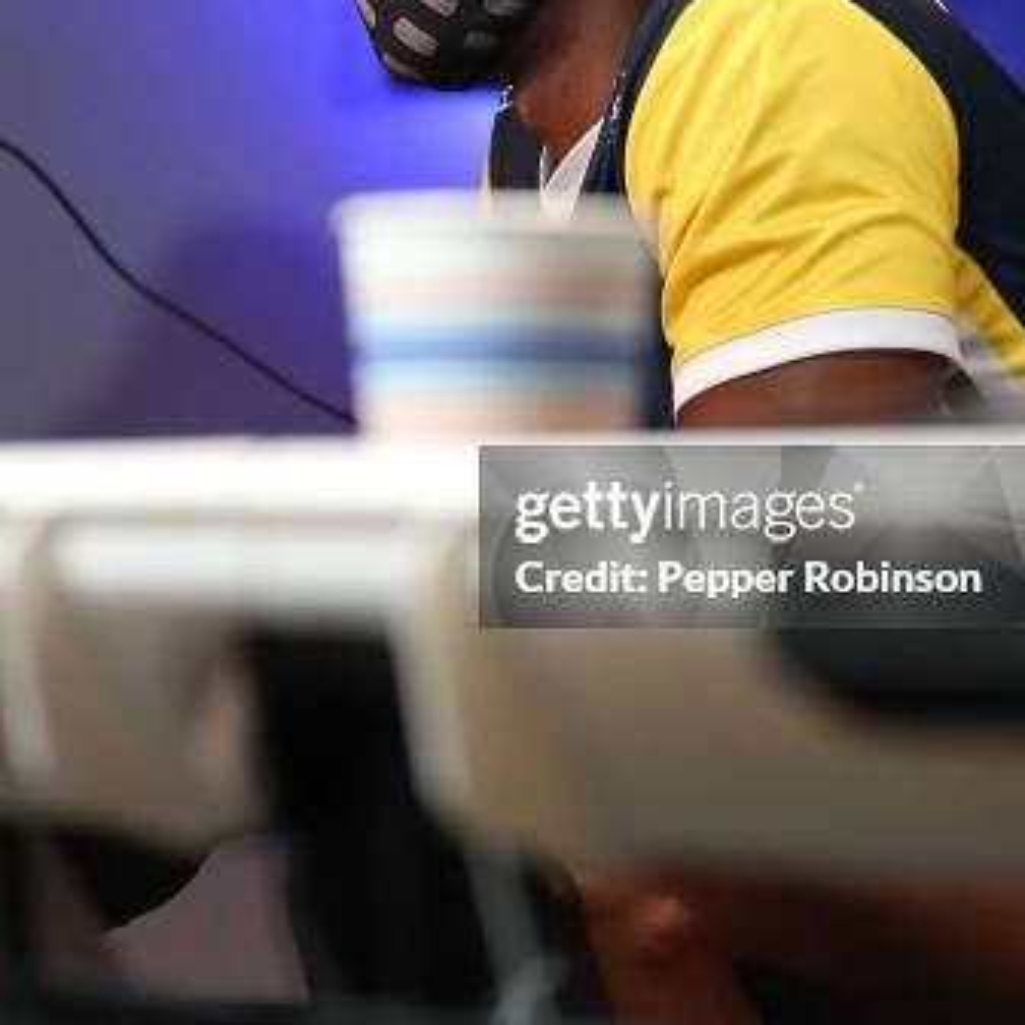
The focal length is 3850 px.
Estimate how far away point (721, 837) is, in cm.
102.8
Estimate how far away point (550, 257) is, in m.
1.150
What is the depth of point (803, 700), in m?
1.026
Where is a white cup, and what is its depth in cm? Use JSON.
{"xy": [492, 315], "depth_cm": 115.3}
